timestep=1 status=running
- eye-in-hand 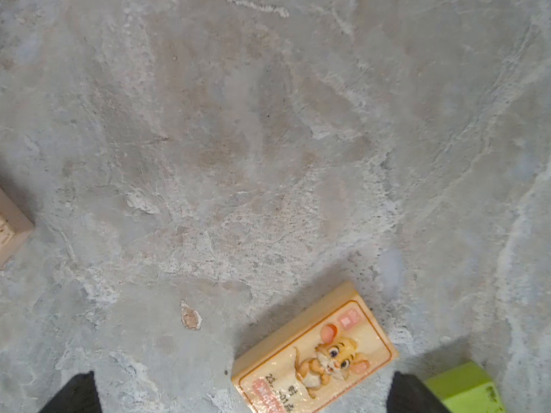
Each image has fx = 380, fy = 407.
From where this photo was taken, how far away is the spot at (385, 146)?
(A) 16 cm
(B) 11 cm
A
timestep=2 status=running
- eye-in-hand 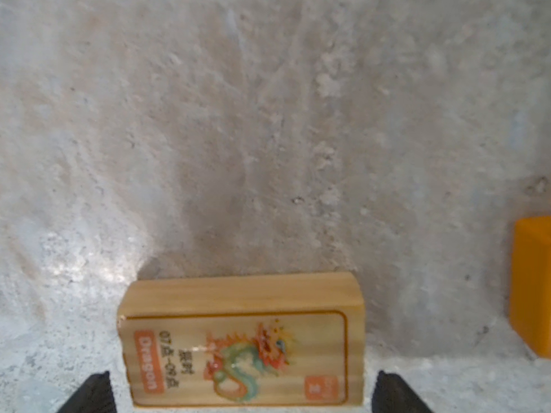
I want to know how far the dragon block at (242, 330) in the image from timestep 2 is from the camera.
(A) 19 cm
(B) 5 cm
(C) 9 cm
C
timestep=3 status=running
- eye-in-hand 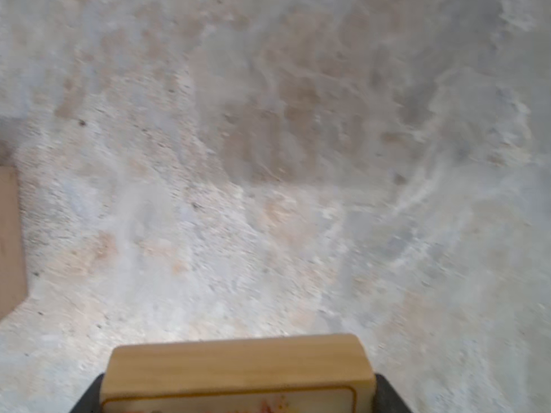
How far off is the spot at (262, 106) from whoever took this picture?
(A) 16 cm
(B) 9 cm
A
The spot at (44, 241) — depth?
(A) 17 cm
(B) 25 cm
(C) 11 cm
A
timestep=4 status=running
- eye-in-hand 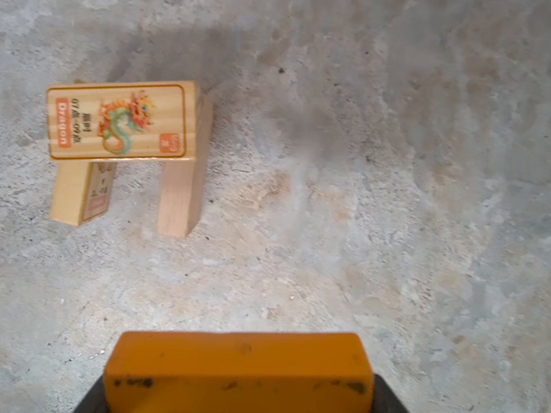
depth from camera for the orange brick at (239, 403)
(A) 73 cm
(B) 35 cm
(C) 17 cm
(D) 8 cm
D
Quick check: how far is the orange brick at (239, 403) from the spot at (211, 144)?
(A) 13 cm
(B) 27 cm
A
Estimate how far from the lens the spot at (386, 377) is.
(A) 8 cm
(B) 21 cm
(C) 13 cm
B
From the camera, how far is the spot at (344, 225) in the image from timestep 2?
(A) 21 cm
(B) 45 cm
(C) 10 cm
C
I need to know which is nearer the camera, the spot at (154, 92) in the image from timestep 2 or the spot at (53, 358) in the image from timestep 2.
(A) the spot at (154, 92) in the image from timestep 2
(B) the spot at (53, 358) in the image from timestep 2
A
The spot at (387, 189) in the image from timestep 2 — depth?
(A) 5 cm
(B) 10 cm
B
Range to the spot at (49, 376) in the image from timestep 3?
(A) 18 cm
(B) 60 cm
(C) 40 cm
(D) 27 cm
A
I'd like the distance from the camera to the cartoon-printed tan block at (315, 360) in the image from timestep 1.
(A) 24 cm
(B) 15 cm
B
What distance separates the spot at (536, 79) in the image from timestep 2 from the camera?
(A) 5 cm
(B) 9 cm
B
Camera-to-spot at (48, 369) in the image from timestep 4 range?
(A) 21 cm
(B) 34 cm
A
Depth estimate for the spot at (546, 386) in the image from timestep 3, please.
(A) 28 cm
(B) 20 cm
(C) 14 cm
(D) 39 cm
B
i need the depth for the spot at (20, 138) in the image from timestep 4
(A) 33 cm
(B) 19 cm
B
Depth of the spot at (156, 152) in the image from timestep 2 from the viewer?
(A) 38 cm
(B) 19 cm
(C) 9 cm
C
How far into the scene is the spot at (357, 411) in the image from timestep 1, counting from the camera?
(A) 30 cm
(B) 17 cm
B
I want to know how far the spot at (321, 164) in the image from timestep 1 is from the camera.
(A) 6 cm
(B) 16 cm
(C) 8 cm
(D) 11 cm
B
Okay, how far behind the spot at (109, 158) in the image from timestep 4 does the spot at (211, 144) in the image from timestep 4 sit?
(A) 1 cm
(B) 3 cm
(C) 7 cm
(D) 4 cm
D
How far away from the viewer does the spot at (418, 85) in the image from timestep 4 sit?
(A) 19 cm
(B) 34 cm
A
